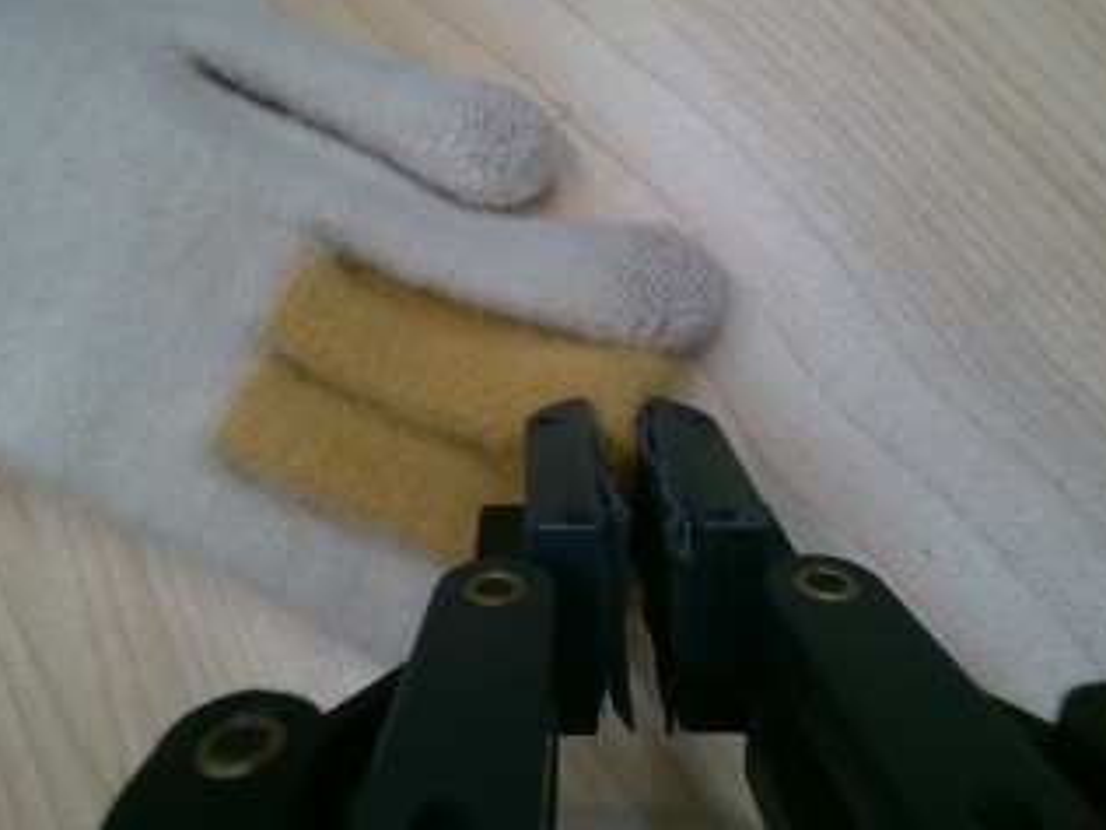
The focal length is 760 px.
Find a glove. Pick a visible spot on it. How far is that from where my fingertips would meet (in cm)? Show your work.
Where the fingertips would meet: at (611, 453), depth: about 11.2 cm
Glove: at (92, 155), depth: about 10.0 cm
Ahead = object depth - fingertip depth = 10.0 - 11.2 = -1.2 cm
Right of the fingertips: about -7.0 cm
Down from the fingertips: about -4.0 cm
Straight-line distance = sqrt(ahead^2 + right^2 + down^2) = sqrt((-1.2)^2 + (-7.0)^2 + (-4.0)^2) = 8.2 cm
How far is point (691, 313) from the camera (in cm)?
9.9
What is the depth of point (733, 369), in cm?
11.9
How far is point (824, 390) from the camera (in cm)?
11.7
